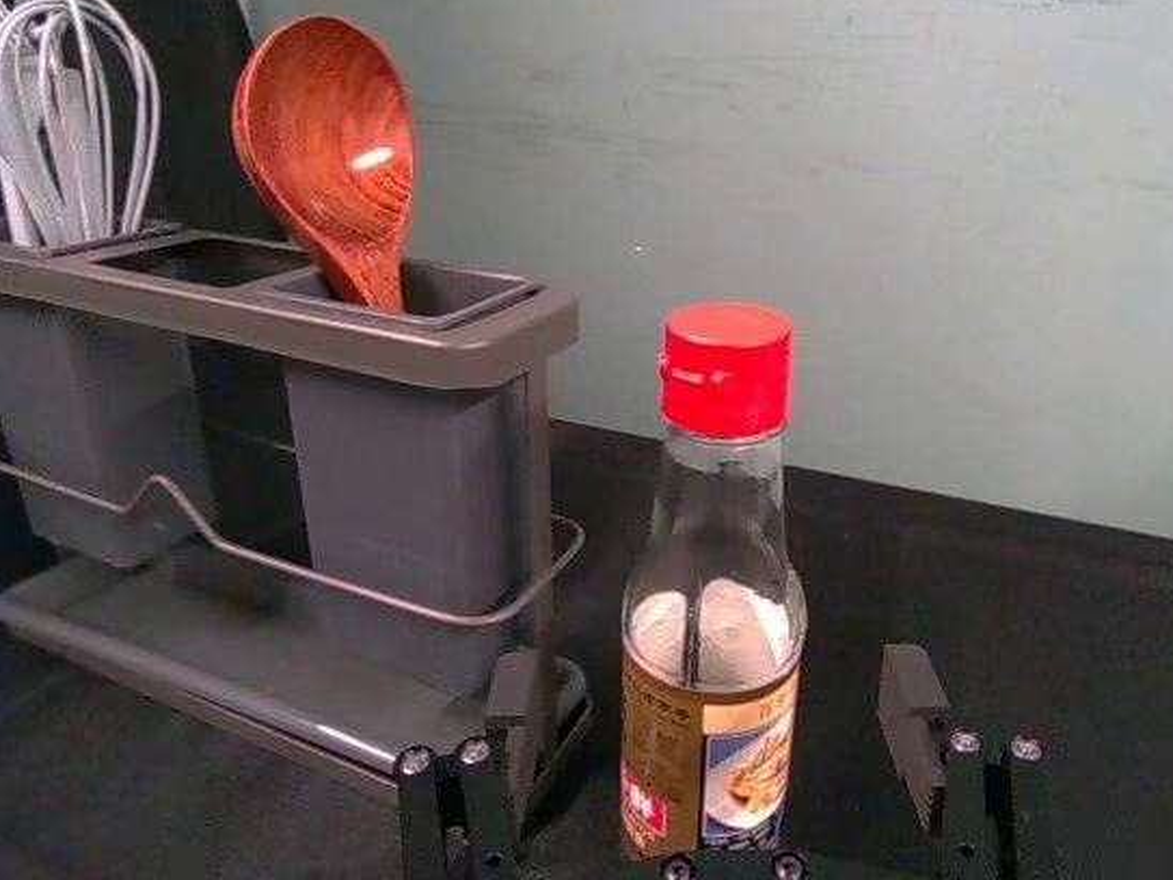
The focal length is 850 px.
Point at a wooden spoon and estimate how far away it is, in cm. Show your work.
Position in the image: (329, 143)
Opposite edges: (322, 16), (322, 277)
Size in pixels = 277 - 16 = 261 px
Actual size ~ 7.6 cm
Depth = focal length * actual size / size in pixels = 850 * 7.6 / 261 = 24.8 cm
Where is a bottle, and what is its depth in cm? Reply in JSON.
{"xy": [711, 600], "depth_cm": 19.9}
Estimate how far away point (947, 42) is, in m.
0.67
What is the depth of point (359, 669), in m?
0.32
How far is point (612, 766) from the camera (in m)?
0.30
